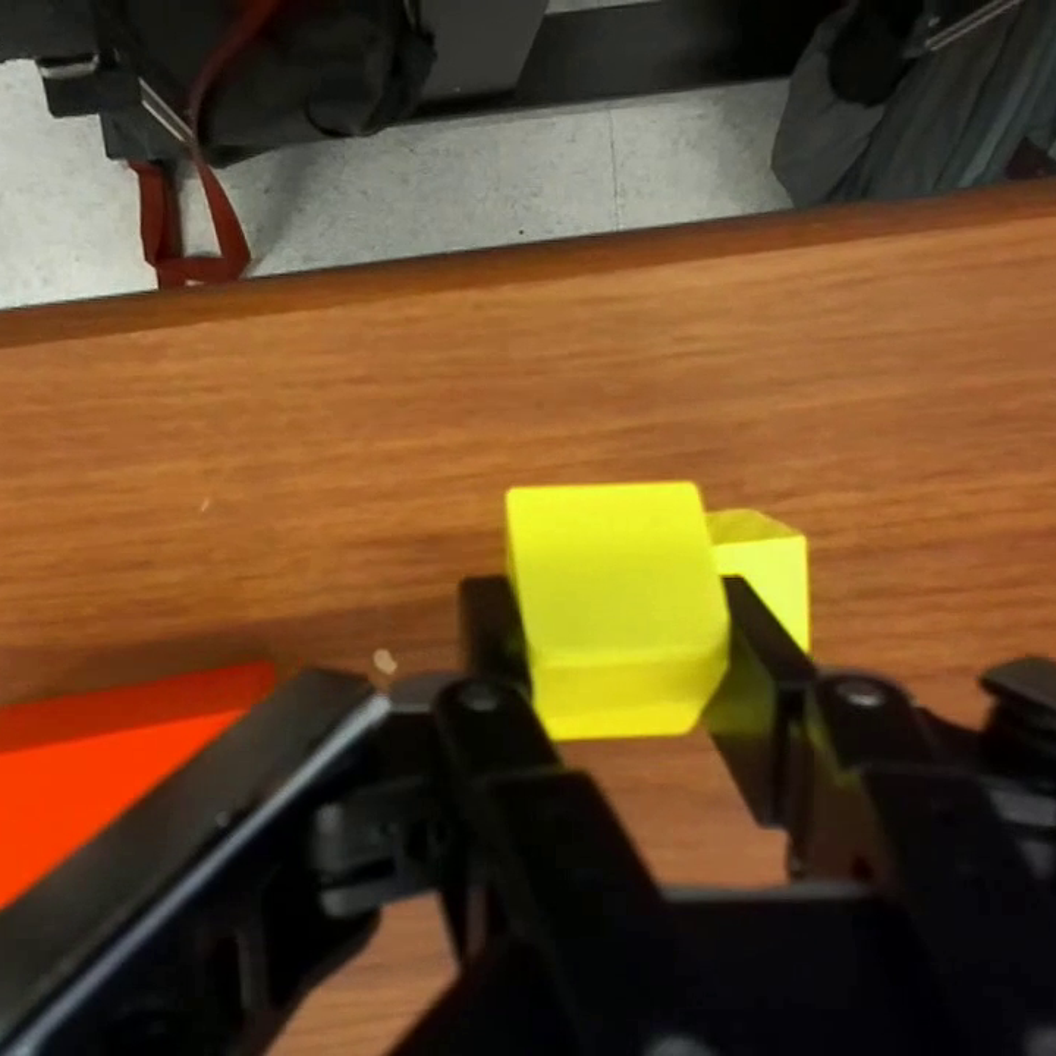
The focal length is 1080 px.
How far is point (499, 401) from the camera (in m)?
0.215
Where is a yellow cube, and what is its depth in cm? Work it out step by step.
Pixel: (610, 544)
Edge pixels: (613, 486), (622, 737)
Apparent size = √((622 - 613)² + (737 - 486)²) = 251 px
Real size ≈ 3.9 cm
Depth = focal length · real size / apparent size = 1080 · 3.9 / 251 = 16.8 cm
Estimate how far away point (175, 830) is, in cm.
10.1
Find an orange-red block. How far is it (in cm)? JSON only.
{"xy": [63, 757], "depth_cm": 19.4}
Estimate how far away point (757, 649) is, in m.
0.143
